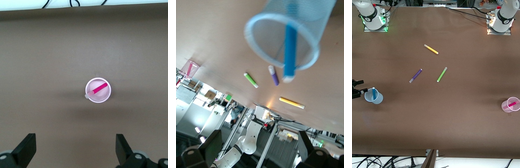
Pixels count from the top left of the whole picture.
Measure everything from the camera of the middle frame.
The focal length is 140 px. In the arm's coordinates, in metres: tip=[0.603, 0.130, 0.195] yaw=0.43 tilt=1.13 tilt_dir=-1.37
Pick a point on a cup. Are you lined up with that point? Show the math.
Cup: pixel (262, 38)
Spot straight below the gripper: (298, 52)
Gap right in the picture ≈ -0.053 m
Gap up in the picture ≈ 0.021 m
Picture right, in the arm's axes = (cos(yaw), sin(yaw)) = (cos(0.43), sin(0.43)) = (0.909, 0.417)
Picture up, in the arm's axes = (-sin(yaw), cos(yaw)) = (-0.417, 0.909)
Move = gap right × picture right + gap up × picture up = -0.053 × (0.909, 0.417) + 0.021 × (-0.417, 0.909) = (-0.057, -0.003) m
New position = tip + move = (0.603, 0.130) + (-0.057, -0.003) = (0.546, 0.127) m
Length of the move = √((-0.057)² + (-0.003)²) = 0.057 m
Lined up (within 0.02 m)? 0.057 ≥ 0.02, so no
